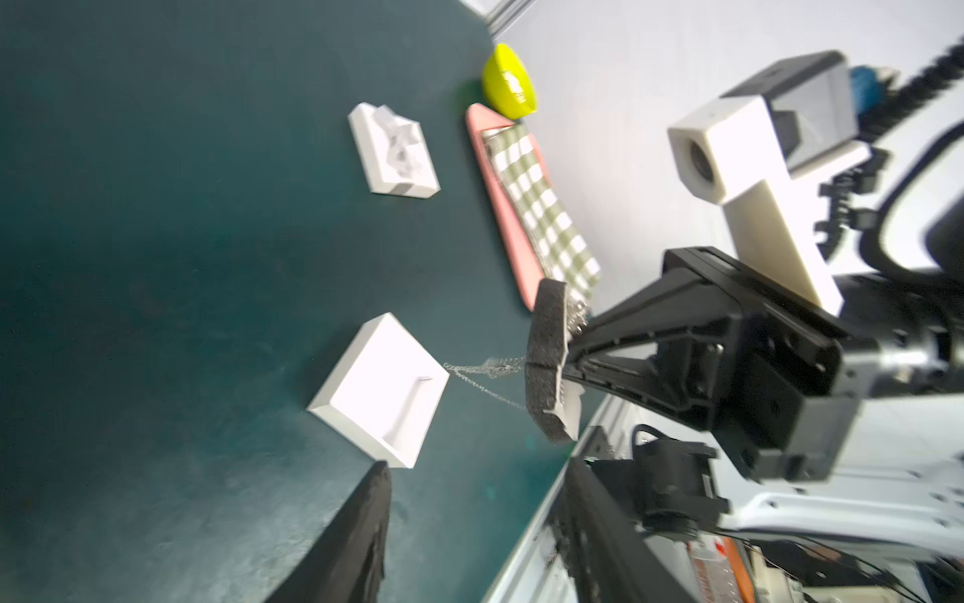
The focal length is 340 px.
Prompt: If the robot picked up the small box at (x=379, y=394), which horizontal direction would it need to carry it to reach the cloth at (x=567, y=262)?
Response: Right

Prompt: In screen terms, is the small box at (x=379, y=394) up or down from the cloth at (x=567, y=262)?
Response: Down

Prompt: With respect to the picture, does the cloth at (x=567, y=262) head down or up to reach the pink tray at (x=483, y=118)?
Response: Up

